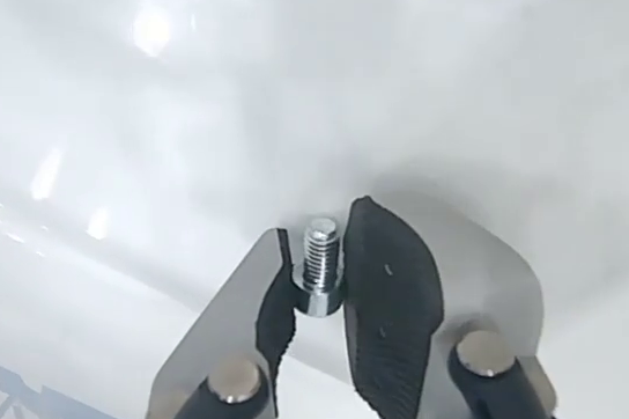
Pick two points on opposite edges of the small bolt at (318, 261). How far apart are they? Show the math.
Real size ≈ 2.3 cm
Endpoints: (316, 317), (321, 217)
Size in pixels = √((321 - 316)² + (317 - 217)²) = 100 px
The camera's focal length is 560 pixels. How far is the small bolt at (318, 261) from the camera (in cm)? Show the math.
Depth = focal length · real size / size in pixels = 560 · 2.3 / 100 = 12.9 cm
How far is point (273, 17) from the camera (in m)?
0.11
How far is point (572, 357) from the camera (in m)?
0.16
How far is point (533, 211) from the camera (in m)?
0.13
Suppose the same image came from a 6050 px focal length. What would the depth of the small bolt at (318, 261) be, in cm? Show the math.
Depth = focal length · real size / size in pixels = 6050 · 2.3 / 100 = 139.1 cm
